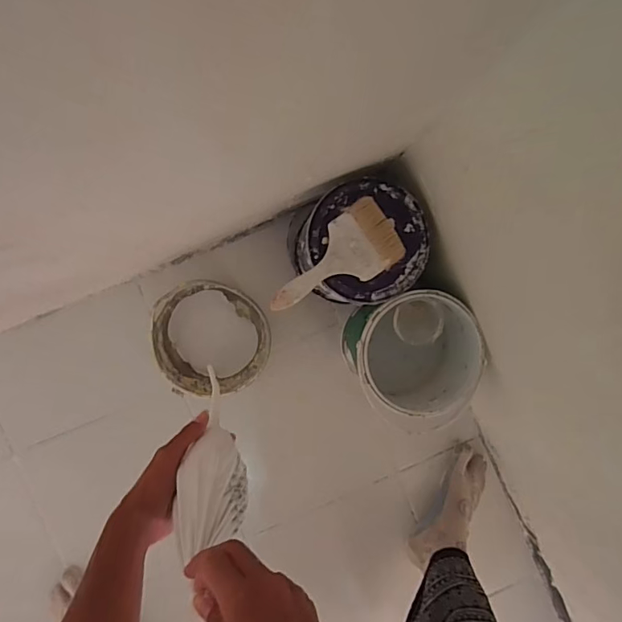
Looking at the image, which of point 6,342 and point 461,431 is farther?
point 461,431

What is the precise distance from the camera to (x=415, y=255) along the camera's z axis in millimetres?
657

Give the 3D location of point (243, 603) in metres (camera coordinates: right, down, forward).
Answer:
(-0.041, 0.177, 0.279)

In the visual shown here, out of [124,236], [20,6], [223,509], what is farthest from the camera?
[124,236]

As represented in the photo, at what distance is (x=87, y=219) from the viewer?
2.228 feet

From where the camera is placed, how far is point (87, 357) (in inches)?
31.39

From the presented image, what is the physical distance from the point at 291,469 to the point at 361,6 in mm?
733

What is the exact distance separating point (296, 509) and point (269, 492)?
60 millimetres

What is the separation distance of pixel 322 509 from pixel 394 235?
20.75 inches

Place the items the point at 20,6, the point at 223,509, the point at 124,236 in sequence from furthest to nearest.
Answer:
1. the point at 124,236
2. the point at 20,6
3. the point at 223,509

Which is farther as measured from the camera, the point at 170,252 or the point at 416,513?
the point at 416,513

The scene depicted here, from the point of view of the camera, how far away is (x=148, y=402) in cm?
83.0

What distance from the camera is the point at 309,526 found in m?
0.847

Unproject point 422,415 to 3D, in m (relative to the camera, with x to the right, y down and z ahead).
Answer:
(0.161, 0.150, 0.668)

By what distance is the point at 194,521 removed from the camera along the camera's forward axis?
1.327 feet

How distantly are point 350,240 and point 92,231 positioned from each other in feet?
1.271

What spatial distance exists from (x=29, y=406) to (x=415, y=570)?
2.428 ft

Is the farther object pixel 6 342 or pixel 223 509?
pixel 6 342

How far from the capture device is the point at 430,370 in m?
0.808

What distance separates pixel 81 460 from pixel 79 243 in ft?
1.290

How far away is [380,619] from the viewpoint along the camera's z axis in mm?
827

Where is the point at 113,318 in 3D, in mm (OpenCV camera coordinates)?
(-337, 13, 792)

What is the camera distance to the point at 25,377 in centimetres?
77.3
